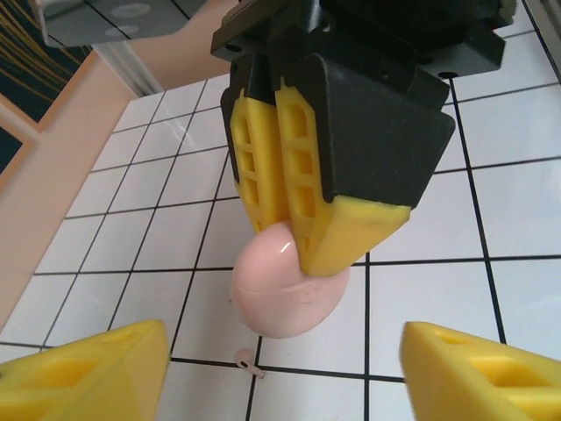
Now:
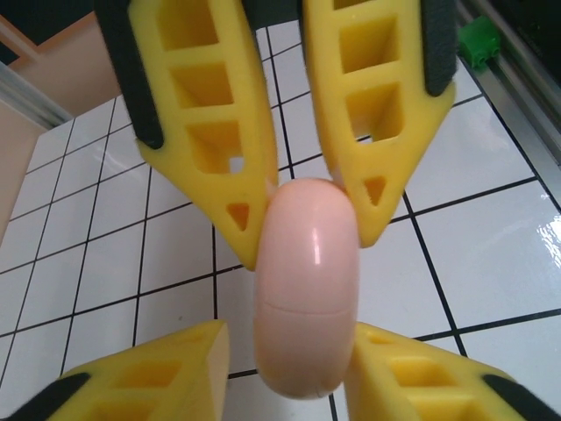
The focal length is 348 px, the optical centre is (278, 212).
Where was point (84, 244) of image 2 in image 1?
[153, 209]
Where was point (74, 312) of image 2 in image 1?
[133, 270]
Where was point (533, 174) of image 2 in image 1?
out of view
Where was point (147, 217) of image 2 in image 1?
[216, 198]
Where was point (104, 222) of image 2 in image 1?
[175, 193]
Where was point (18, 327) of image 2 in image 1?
[81, 270]
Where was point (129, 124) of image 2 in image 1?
[214, 108]
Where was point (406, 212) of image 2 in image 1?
[479, 256]
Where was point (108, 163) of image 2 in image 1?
[188, 140]
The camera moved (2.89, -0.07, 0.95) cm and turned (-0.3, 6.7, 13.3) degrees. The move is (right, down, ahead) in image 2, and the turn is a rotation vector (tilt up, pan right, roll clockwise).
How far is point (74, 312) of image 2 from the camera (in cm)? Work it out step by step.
In image 1: (133, 270)
Lens distortion: small
Corrected for the turn = (133, 270) rotated by (0.3, -6.7, -13.3) degrees = (102, 310)
Disparity in x = 102 − 74 = 28 px
Pixels from centre = 102 − 278 = -176 px
Depth = (focal length × move right − pixels from centre × move ahead) ÷ disparity = (348 × 2.89 − (-176) × 0.95) ÷ 28 = (1005.72 − (-167.2)) ÷ 28 = 1172.92 ÷ 28 = 41.9 cm
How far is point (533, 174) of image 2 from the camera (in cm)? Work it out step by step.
In image 1: out of view, so can't triangulate
Estimated depth ≈ 27.6 cm
